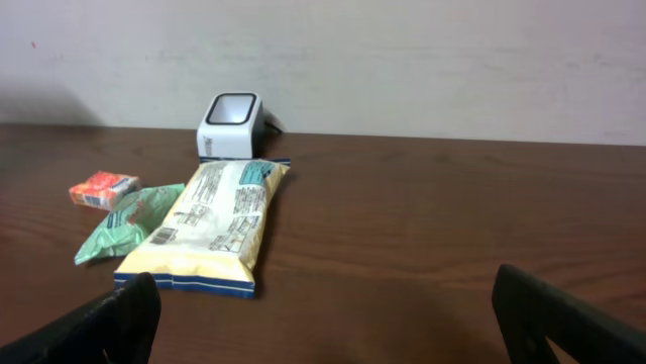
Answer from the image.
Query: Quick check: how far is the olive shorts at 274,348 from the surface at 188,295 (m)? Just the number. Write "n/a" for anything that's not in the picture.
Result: n/a
Query: Length of the straight line joining the surface at 249,67 and the surface at 102,302 (m)? Just the number.
Result: 0.554
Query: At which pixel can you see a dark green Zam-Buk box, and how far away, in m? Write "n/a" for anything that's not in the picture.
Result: n/a
Query: Is a snack bag in the frame? Reply YES or NO.
Result: YES
